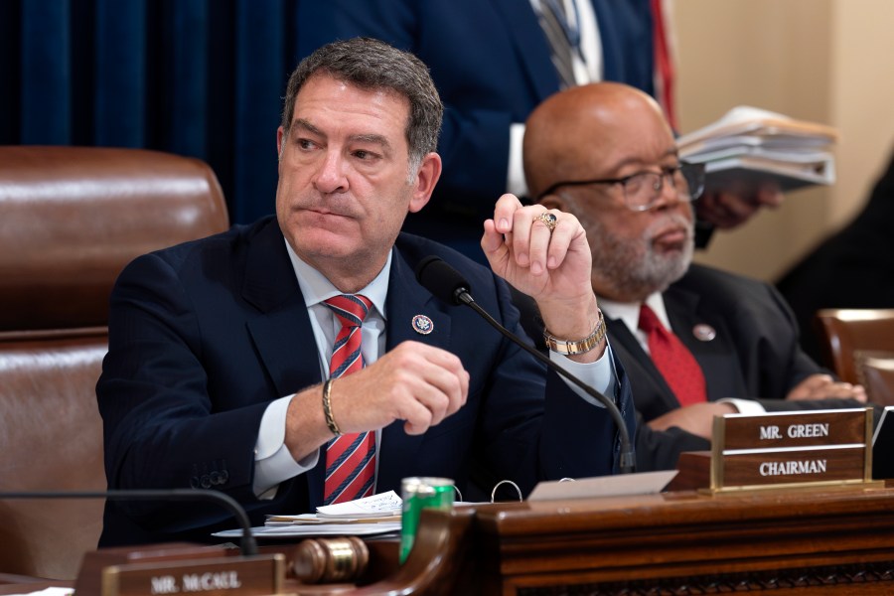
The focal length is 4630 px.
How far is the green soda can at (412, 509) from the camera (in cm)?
546.8
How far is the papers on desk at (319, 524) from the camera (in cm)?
571.0
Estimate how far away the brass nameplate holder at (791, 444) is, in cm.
562.6
